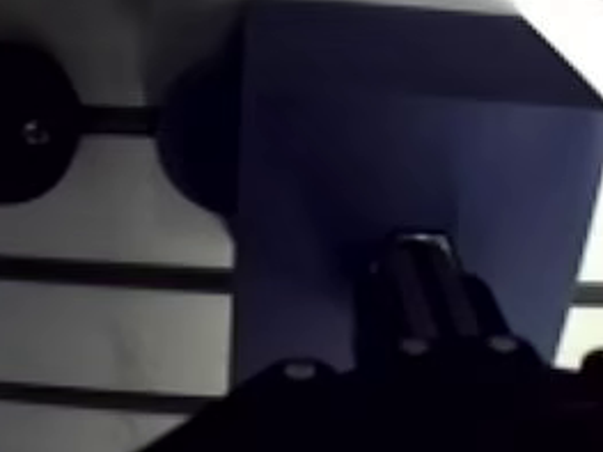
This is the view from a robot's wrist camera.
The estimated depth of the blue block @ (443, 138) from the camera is 17 cm.
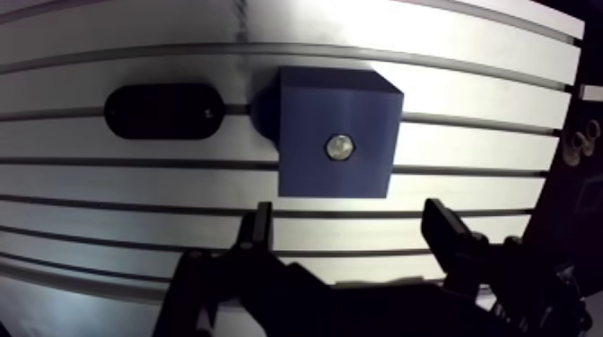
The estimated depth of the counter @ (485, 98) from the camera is 27 cm.
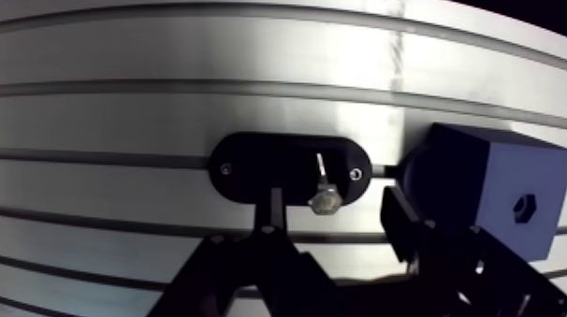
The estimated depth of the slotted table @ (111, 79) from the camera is 21 cm.
